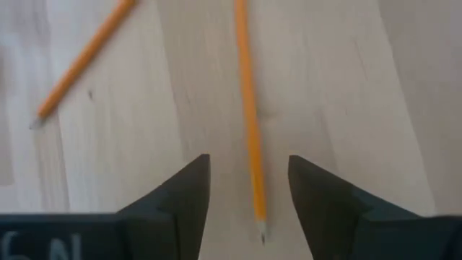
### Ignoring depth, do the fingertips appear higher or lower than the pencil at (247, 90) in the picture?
lower

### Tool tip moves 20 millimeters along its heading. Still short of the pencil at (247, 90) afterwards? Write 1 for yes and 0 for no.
1

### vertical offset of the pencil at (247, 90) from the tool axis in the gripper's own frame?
up by 25 millimeters

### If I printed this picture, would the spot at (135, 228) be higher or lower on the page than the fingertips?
lower

